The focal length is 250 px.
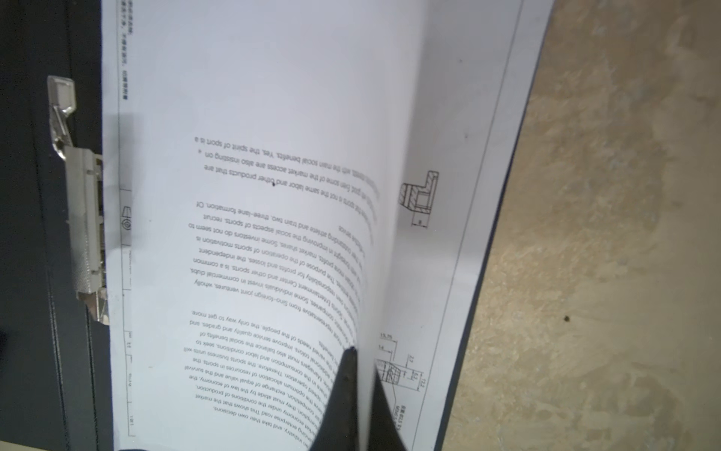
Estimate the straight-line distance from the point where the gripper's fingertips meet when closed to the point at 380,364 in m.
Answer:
0.069

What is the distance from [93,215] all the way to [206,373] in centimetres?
10.7

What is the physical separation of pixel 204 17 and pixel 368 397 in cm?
16.9

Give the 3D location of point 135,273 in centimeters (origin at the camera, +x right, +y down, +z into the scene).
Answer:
(-13.3, 2.8, 15.2)

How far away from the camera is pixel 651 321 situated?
13.9cm

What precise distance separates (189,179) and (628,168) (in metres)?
0.228

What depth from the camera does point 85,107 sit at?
0.137 meters

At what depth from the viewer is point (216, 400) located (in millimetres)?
167

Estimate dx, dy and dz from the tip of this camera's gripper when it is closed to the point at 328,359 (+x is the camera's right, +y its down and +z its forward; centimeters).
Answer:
(-1.6, 2.6, 5.8)

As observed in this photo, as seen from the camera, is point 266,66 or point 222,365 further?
point 222,365

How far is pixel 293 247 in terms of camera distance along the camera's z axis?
14.2 cm

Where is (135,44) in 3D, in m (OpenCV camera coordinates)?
(-0.113, -0.085, 0.129)

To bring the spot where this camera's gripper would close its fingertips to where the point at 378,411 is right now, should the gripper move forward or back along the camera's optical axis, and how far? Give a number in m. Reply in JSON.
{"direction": "back", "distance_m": 0.029}

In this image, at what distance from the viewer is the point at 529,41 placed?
11.8cm

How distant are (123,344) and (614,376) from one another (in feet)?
0.986

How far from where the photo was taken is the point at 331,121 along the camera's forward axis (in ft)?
0.422

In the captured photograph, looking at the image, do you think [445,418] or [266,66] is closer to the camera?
[266,66]

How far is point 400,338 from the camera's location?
0.150 m

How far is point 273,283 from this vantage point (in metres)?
0.147

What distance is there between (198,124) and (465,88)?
137 mm

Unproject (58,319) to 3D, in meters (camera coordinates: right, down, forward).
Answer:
(-0.193, 0.058, 0.163)

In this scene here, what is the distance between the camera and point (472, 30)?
0.388 ft

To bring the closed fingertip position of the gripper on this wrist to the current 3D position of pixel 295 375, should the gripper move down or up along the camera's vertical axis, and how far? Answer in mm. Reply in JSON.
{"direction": "down", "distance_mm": 39}

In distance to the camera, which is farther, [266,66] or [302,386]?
[302,386]

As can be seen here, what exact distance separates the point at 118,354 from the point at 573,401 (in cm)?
28.6
